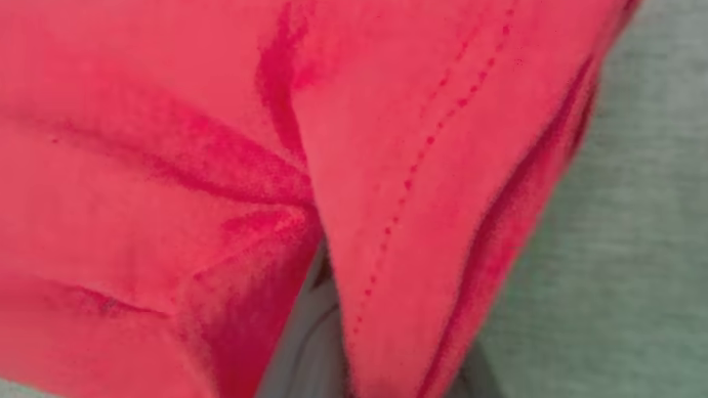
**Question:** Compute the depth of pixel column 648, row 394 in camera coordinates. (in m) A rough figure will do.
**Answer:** 0.10 m

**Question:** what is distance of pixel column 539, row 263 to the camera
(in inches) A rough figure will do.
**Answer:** 4 in

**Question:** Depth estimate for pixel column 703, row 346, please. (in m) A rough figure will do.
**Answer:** 0.10 m

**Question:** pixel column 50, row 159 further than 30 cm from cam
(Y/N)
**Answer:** N

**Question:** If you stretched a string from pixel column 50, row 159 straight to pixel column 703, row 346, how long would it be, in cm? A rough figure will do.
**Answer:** 18 cm

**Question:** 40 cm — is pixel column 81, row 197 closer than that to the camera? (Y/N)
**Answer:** Y

